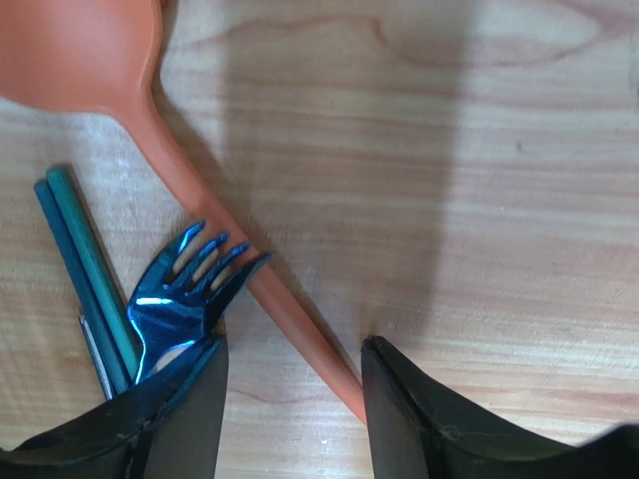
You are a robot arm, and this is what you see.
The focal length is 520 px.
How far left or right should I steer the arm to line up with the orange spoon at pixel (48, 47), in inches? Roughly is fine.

2 inches left

